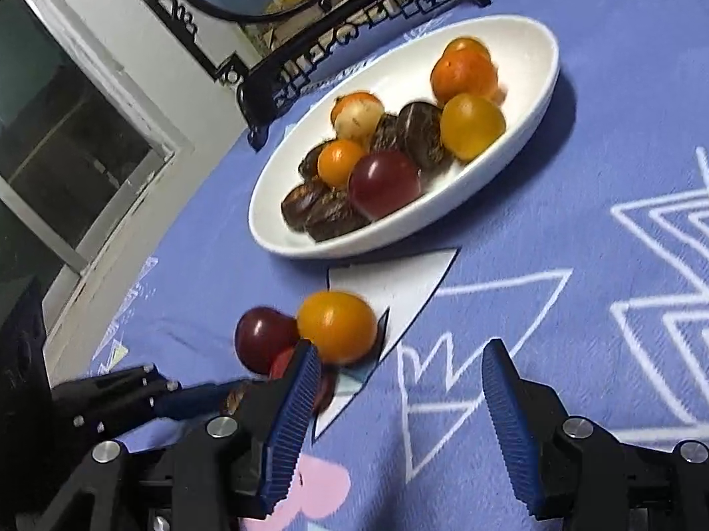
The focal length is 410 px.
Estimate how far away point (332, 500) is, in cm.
14.4
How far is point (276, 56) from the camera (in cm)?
54.4
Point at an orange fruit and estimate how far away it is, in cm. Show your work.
Position in the image: (338, 322)
Edges: (311, 294), (364, 355)
Size in the image = √((364 - 311)² + (355 - 294)²) = 81 px
True size ≈ 3.8 cm
Depth = focal length · true size / size in the image = 410 · 3.8 / 81 = 19.2 cm
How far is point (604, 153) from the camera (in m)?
0.188
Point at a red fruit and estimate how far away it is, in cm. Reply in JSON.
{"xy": [265, 331], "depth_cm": 19.7}
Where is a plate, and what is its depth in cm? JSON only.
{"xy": [523, 46], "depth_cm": 26.2}
